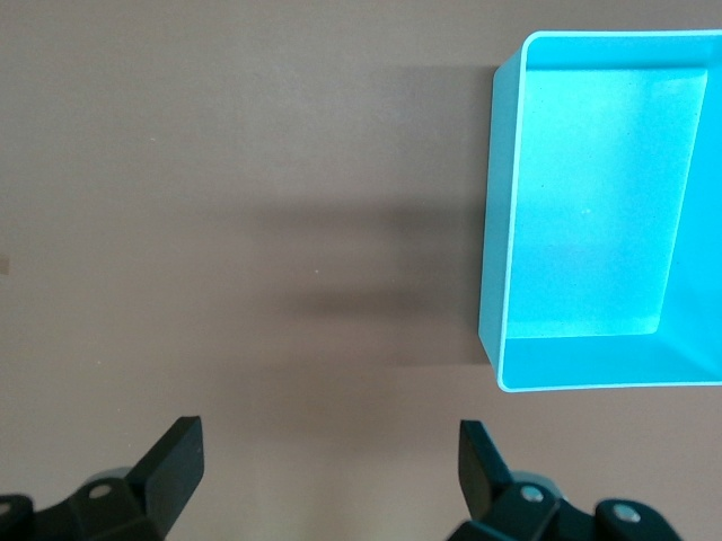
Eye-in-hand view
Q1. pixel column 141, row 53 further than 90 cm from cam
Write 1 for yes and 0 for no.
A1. 0

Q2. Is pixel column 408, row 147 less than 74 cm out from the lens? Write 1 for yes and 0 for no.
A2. 1

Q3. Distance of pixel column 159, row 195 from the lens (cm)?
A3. 46.0 cm

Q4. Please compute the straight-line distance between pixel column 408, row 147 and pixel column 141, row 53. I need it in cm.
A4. 27.9 cm

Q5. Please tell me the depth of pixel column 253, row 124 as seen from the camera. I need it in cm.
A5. 44.4 cm

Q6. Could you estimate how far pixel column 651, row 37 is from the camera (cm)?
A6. 34.5 cm

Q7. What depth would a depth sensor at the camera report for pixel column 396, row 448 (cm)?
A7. 55.7 cm

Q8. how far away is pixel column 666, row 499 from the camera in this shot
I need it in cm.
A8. 59.5 cm

